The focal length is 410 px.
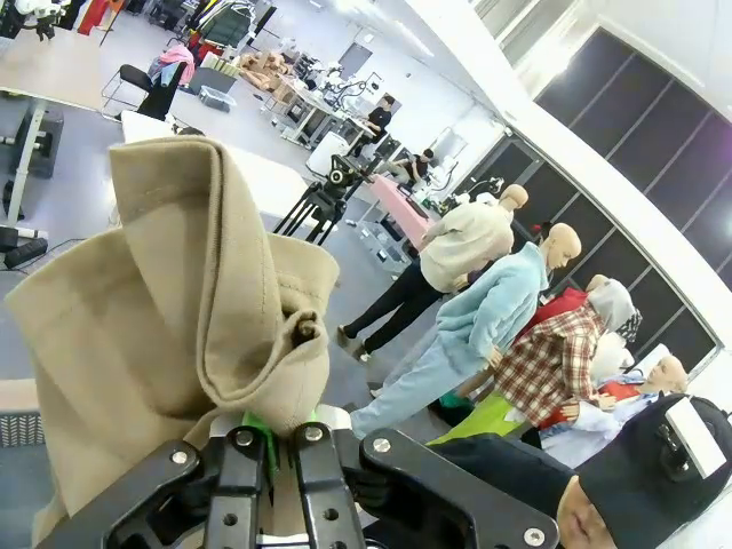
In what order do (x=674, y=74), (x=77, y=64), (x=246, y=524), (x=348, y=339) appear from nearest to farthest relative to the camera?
1. (x=246, y=524)
2. (x=77, y=64)
3. (x=348, y=339)
4. (x=674, y=74)

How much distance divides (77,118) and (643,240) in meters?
6.30

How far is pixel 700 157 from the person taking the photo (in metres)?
3.91

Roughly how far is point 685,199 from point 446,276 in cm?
390.0

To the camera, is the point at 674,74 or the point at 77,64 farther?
the point at 674,74

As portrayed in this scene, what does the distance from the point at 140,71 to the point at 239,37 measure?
1951 millimetres

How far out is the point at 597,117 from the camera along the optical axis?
4744mm

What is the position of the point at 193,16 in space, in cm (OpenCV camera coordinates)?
(-244.1, -378.3, 468.1)

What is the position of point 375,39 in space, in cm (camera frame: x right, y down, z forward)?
(15.8, -408.2, 614.2)

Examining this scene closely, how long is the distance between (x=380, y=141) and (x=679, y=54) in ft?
15.61

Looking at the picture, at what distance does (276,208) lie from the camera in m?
1.93

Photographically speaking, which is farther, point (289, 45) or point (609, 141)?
point (289, 45)

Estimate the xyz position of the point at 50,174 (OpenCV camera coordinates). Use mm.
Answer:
(-2130, -738, 2167)

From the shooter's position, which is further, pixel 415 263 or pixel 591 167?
pixel 591 167

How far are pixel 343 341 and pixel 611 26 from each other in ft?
18.41

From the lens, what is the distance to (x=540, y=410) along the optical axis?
188.3cm

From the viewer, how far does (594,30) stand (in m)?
4.61

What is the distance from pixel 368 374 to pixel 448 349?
1.22 meters

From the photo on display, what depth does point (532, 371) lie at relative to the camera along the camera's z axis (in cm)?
198.8

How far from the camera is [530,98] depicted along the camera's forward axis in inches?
208.37

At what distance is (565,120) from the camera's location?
5.01 m

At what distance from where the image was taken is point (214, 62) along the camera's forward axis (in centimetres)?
468.4

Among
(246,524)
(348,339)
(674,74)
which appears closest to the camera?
(246,524)
